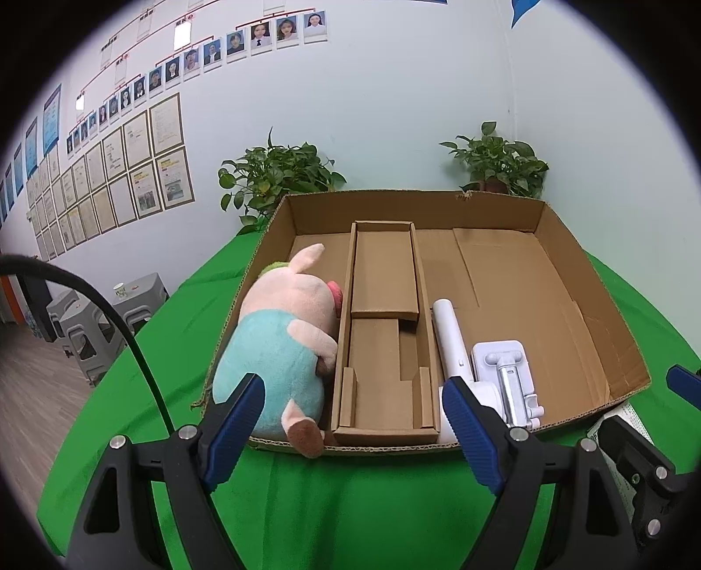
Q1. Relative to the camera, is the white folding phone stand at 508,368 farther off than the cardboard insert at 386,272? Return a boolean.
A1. false

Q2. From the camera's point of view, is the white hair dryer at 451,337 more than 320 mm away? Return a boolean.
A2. false

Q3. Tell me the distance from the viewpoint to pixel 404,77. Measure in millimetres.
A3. About 880 mm.

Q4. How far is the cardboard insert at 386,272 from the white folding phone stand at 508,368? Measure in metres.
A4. Roughly 0.174 m.

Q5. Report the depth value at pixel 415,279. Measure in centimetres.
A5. 29.5 cm.

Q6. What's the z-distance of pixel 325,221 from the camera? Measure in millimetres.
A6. Looks like 423 mm.

